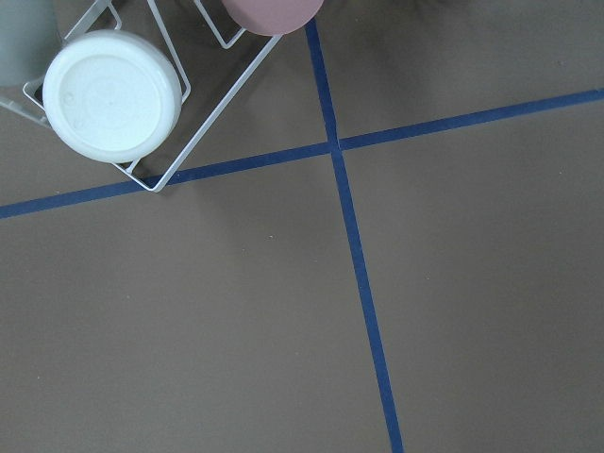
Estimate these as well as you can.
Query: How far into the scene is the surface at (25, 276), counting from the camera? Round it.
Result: I'd say 0.36 m.
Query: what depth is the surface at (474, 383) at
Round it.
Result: The depth is 0.37 m.
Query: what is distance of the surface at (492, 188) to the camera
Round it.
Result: About 0.37 m from the camera.
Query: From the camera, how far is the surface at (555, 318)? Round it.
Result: Somewhere near 0.38 m.
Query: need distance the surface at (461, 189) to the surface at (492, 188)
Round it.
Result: 0.03 m
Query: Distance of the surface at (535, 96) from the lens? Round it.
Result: Depth: 0.37 m.
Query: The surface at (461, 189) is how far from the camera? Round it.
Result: It's 0.37 m away.
